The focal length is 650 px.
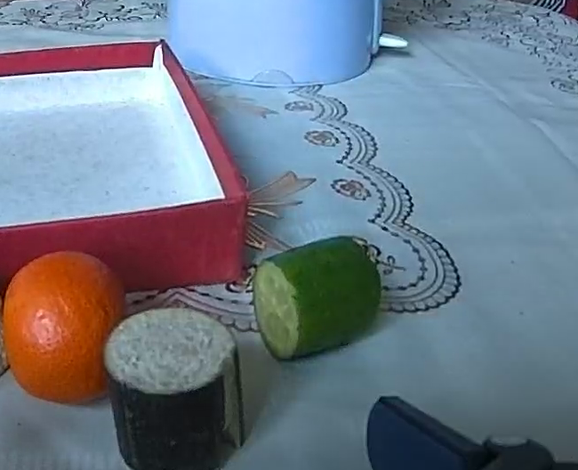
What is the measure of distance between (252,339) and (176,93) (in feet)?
0.575

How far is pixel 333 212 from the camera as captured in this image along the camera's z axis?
0.290 meters

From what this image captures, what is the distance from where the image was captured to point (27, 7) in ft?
1.998

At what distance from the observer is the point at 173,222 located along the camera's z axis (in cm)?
21.8

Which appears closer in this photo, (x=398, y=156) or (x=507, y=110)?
(x=398, y=156)

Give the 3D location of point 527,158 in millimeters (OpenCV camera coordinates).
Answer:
(138, -43, 362)

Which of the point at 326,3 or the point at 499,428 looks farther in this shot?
the point at 326,3

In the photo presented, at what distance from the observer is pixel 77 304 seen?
0.555ft

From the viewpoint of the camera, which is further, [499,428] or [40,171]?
[40,171]

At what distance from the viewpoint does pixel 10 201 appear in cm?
27.3

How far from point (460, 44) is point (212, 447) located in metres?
0.483

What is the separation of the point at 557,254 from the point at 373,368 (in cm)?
12.0

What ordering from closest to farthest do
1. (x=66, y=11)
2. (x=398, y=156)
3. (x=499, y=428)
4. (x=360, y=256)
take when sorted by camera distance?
1. (x=499, y=428)
2. (x=360, y=256)
3. (x=398, y=156)
4. (x=66, y=11)

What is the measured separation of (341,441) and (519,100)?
0.342 meters

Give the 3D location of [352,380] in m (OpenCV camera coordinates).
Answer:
(0.021, 0.045, 0.203)

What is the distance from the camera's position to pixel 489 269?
26.4cm

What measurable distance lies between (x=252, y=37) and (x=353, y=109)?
0.085m

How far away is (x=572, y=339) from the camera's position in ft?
0.749

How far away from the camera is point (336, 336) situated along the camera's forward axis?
20.5 centimetres

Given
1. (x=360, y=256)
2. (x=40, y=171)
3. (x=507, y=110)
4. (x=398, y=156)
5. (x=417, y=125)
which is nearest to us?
(x=360, y=256)

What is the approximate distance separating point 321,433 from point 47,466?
0.077m

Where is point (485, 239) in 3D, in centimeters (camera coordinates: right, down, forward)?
(8.6, 0.2, 28.2)

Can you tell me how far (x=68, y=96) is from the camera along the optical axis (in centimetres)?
36.4
